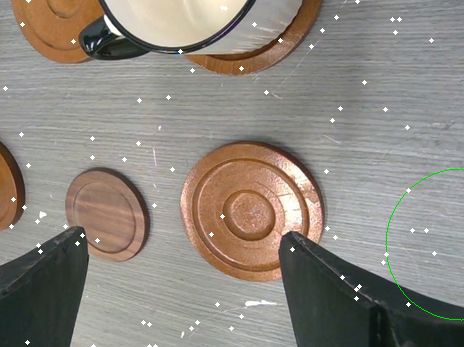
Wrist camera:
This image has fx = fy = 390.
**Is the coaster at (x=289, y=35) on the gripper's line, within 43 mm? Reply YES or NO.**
NO.

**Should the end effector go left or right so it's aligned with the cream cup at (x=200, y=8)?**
Going by the photo, right.

